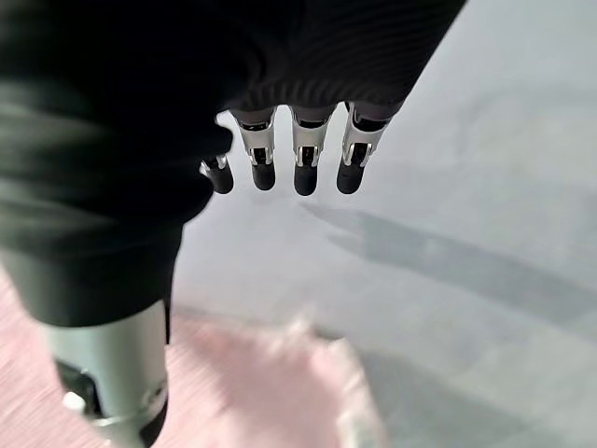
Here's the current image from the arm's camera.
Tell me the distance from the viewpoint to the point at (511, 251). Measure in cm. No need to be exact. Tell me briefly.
Along the camera's viewing axis, the point at (511, 251) is 27 cm out.
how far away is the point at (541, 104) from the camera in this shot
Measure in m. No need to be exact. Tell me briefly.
In camera coordinates, the point at (541, 104) has a depth of 0.23 m.
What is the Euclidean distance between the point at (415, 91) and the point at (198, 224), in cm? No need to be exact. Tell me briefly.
Measured in 3D, the distance from the point at (415, 91) to the point at (198, 224) is 19 cm.
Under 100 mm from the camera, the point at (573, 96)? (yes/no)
no
